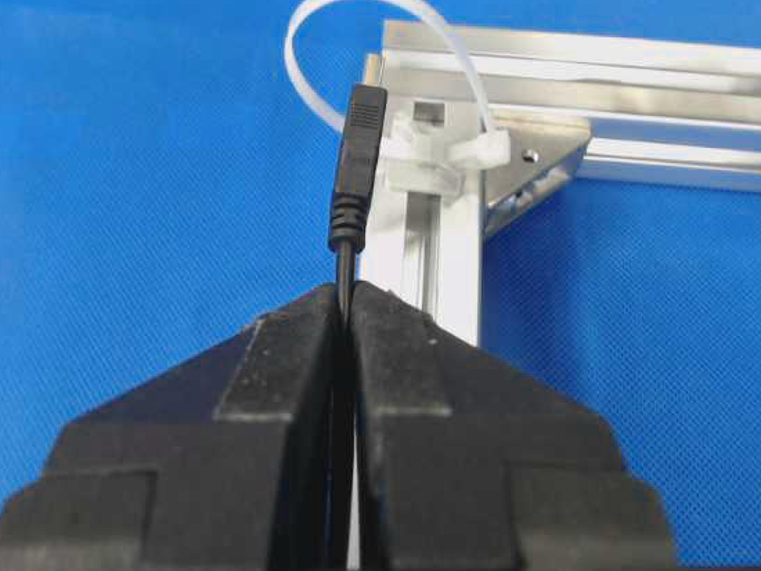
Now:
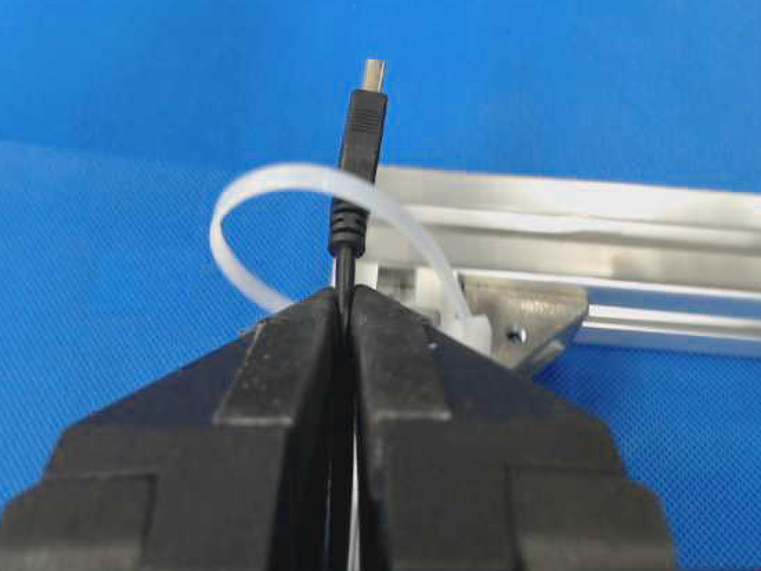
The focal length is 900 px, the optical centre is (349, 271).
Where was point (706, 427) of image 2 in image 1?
[689, 245]
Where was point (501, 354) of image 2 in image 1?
[518, 172]
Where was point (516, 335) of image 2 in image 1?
[530, 158]
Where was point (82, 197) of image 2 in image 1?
[151, 59]
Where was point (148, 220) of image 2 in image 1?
[210, 78]
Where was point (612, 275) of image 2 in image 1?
[612, 109]
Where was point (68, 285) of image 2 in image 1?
[142, 130]
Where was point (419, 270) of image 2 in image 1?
[448, 104]
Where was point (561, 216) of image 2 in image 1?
[570, 62]
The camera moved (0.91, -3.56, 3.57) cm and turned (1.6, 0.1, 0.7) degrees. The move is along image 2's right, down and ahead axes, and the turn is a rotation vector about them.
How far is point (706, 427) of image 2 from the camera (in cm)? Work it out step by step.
In image 1: (689, 245)
Lens distortion: small
Without the rotation = (689, 245) rotated by (-1.6, -0.1, -0.7) degrees = (687, 266)
Shift in y = 266 - 427 = -161 px
Pixels from centre = 266 - 271 = -5 px
Depth = (focal length * move down - pixels from centre * move ahead) / shift = (900 * (-3.56) - (-5) * 3.57) / (-161) = (-3204 - (-17.85)) / (-161) = -3186.15 / (-161) = 19.8 cm
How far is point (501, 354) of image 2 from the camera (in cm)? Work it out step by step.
In image 1: (518, 172)
Lens distortion: small
Without the rotation = (518, 172) rotated by (-1.6, -0.1, -0.7) degrees = (515, 195)
Shift in y = 195 - 354 = -159 px
Pixels from centre = 195 - 271 = -76 px
Depth = (focal length * move down - pixels from centre * move ahead) / shift = (900 * (-3.56) - (-76) * 3.57) / (-159) = (-3204 - (-271.32)) / (-159) = -2932.68 / (-159) = 18.4 cm
